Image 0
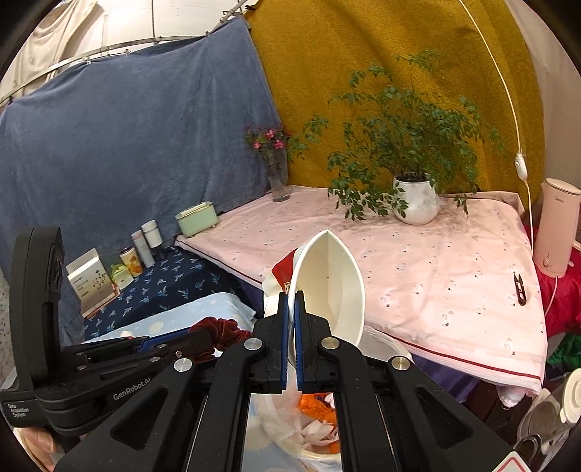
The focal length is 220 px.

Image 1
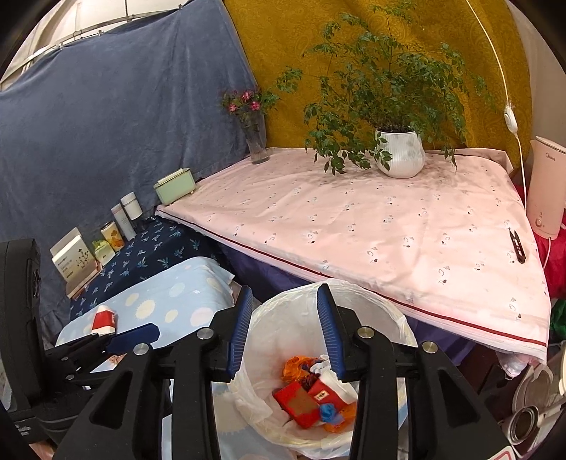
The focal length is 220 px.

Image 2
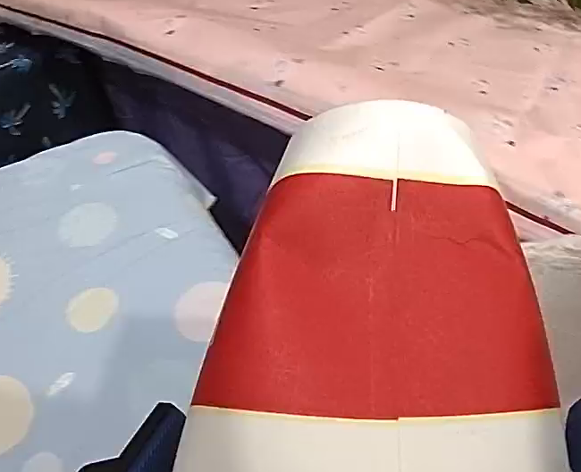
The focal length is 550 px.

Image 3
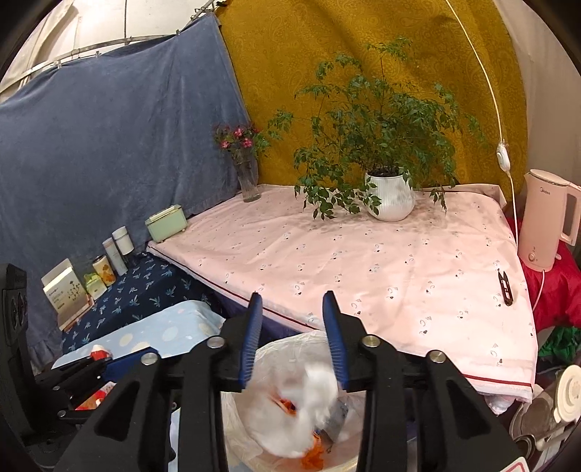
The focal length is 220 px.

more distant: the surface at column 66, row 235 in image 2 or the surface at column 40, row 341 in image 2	the surface at column 66, row 235 in image 2
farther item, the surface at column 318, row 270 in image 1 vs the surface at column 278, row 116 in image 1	the surface at column 278, row 116 in image 1
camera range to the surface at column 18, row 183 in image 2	0.421 m
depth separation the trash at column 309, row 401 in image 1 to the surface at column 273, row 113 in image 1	0.733 m
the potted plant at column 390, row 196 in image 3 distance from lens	0.556 m
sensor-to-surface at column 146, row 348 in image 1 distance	0.065 m
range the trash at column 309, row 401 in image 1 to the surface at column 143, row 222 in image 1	1.099 m
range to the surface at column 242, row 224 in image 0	0.984 m
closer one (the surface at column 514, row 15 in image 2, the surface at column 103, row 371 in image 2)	the surface at column 103, row 371 in image 2
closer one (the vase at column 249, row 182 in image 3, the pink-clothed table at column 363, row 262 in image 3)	the pink-clothed table
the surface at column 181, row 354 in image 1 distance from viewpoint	0.064 m
